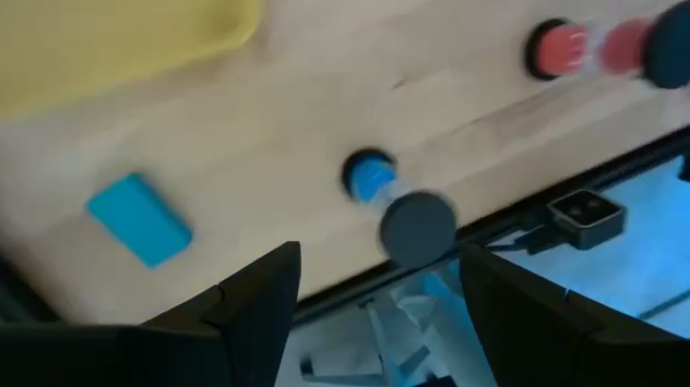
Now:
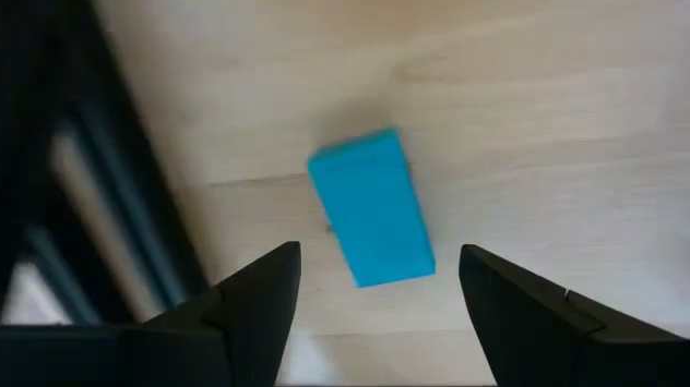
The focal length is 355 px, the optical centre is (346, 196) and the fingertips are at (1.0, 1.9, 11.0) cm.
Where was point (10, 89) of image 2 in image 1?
out of view
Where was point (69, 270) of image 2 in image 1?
out of view
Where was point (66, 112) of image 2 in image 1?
out of view
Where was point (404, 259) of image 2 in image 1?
[167, 242]
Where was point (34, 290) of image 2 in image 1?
out of view
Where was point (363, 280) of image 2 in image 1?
[150, 262]
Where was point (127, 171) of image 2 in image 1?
out of view
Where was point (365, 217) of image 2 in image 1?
[132, 223]
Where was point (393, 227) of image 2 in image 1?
[152, 224]
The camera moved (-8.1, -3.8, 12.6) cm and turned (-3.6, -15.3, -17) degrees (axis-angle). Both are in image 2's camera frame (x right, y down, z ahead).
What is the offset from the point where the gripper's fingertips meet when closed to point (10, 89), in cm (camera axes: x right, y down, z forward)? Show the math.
Same point in image 1: out of view, so can't triangulate
Depth by eye ≈ 10.1 cm
Right of the camera ≈ -9.7 cm
Down from the camera ≈ -3.1 cm
From the fingertips = (right, down, depth) - fingertips = (-9.7, -3.1, 10.1) - (1.0, 1.9, 11.0) = (-10.7, -5.0, -0.9) cm
Would closing now pinch that exact spot? no
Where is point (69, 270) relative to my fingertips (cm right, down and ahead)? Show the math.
Same point in image 1: out of view, so can't triangulate
Depth by eye ≈ 16.4 cm
Right of the camera ≈ -13.0 cm
Down from the camera ≈ 3.5 cm
From the fingertips = (right, down, depth) - fingertips = (-13.0, 3.5, 16.4) - (1.0, 1.9, 11.0) = (-14.0, 1.6, 5.4) cm
Would closing now pinch that exact spot? no
